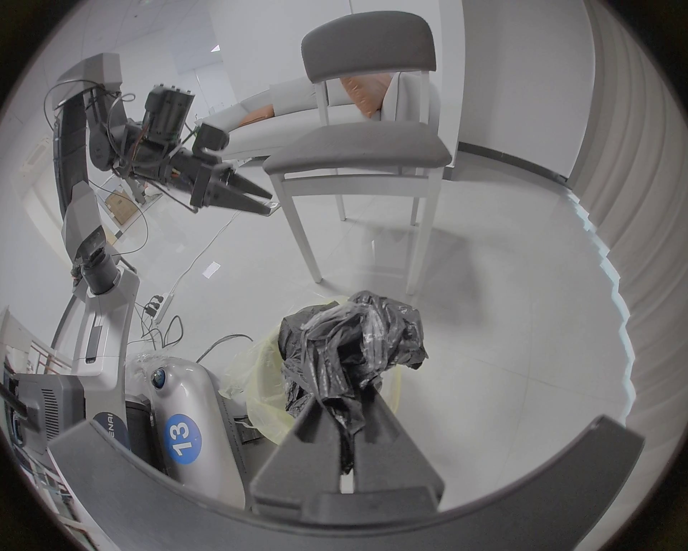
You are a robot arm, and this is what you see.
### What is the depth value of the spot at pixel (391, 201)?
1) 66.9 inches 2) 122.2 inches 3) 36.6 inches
3

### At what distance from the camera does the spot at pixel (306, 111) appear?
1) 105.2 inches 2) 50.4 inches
2

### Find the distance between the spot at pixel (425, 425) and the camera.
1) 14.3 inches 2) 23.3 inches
1

